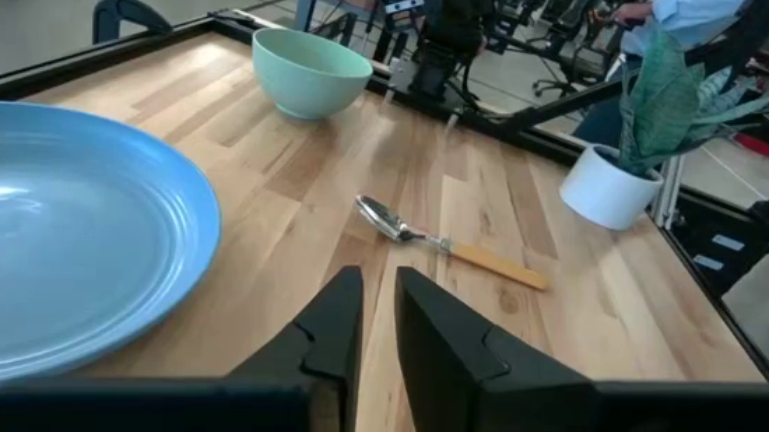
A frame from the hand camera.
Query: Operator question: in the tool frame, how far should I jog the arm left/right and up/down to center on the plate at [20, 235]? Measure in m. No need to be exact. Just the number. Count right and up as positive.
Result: (-0.22, -0.06)
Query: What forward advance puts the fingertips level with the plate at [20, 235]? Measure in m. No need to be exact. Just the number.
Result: 0.17
